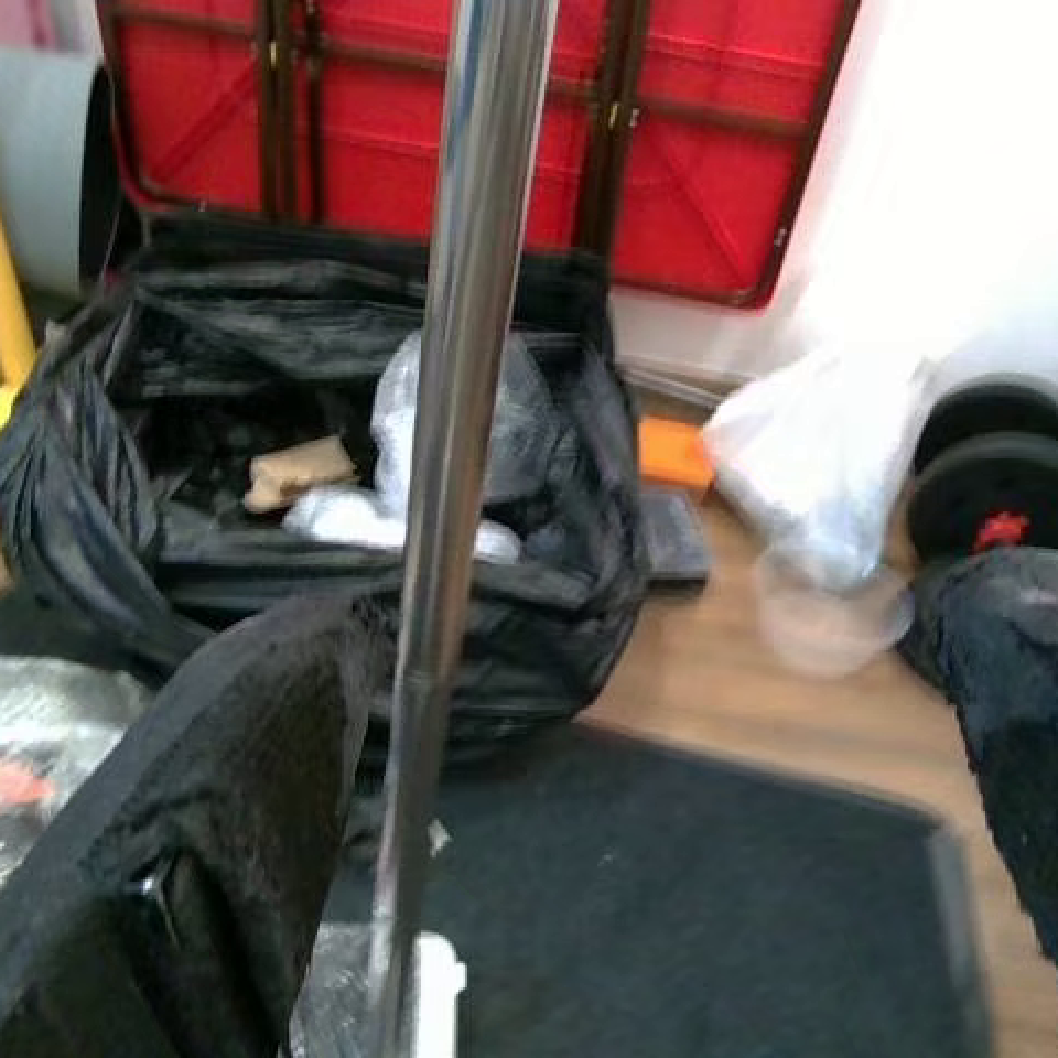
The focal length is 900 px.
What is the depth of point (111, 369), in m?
0.70
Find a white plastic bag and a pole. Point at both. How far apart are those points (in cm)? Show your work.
White plastic bag: pixel (810, 446), depth ≈ 101.6 cm
Pole: pixel (501, 45), depth ≈ 12.5 cm
Gap in the image plane ≈ 29.2 cm
Depth gap = 101.6 - 12.5 = 89.1 cm
Total distance = √(gap in the image plane² + depth gap²) = √(29.2² + 89.1²) = 93.8 cm
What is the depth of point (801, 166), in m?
1.02
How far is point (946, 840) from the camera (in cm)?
75.8
